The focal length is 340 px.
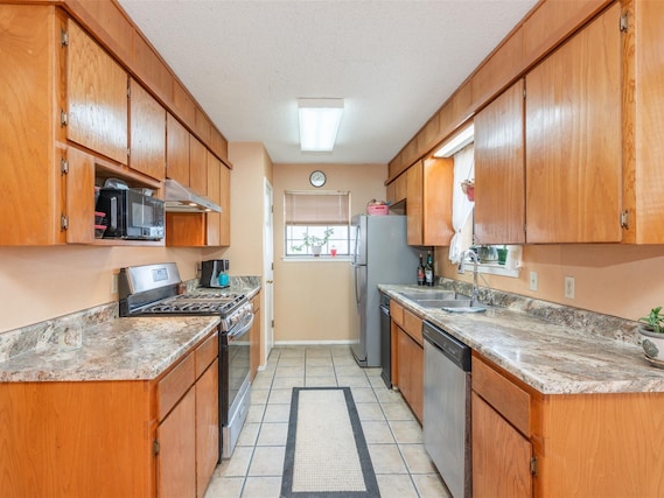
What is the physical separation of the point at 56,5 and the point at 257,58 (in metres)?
1.03

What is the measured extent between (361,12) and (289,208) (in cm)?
324

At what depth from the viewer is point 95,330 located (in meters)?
1.74

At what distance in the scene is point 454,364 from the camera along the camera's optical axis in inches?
69.1

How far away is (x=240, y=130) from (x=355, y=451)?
2.95 metres

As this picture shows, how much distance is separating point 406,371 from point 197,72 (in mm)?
2734

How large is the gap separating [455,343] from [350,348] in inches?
113

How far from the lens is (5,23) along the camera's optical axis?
3.87 feet

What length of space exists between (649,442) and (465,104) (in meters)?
2.03

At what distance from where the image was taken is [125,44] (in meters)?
1.63

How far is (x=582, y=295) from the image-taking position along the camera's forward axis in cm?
175

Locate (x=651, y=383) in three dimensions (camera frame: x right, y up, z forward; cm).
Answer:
(102, -43, 111)

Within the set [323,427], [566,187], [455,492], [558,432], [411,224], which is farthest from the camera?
[411,224]

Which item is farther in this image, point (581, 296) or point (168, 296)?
point (168, 296)

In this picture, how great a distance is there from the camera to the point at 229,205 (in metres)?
3.67

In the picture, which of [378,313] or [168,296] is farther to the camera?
[378,313]

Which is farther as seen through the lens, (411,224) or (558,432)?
(411,224)

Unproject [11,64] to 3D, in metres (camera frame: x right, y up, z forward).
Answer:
(-1.15, 0.66, 1.18)

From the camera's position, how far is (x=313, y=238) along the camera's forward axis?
4.79 m

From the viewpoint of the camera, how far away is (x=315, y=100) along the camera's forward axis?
2.59 m

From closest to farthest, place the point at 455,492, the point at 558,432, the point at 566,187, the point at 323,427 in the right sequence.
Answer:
the point at 558,432, the point at 566,187, the point at 455,492, the point at 323,427

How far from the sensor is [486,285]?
8.75 ft

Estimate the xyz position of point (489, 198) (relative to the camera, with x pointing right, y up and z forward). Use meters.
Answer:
(0.94, 0.30, 2.05)
